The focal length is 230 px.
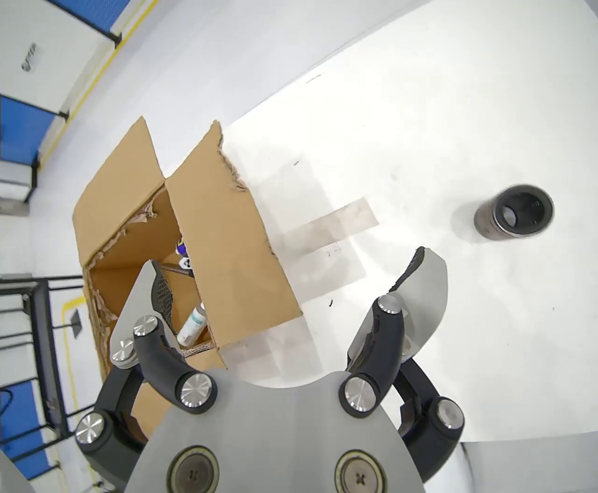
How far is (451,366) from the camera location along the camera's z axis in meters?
0.272

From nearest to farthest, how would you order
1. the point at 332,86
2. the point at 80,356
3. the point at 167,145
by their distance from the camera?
the point at 332,86, the point at 167,145, the point at 80,356

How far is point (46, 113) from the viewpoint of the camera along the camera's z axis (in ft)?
8.922

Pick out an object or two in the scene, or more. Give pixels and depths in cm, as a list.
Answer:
- hollow black cylinder (514, 212): 21.6 cm

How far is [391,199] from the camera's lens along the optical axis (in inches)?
12.41

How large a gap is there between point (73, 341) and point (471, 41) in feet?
11.710

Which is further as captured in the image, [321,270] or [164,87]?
[164,87]

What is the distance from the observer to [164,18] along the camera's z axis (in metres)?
1.812

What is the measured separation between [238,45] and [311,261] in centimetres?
166.2

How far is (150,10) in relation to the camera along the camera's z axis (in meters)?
1.942

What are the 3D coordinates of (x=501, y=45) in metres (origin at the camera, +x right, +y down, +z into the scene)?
(0.287, -0.256, 0.248)

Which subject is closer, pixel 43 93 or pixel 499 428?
pixel 499 428

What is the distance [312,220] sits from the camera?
1.234ft

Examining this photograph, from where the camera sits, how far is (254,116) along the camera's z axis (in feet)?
1.458

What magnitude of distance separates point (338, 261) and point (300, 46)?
134.8 centimetres

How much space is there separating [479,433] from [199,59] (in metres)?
2.200

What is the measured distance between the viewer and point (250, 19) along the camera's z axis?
4.380ft

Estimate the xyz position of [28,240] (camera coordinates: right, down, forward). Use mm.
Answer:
(-3958, -20, 3323)
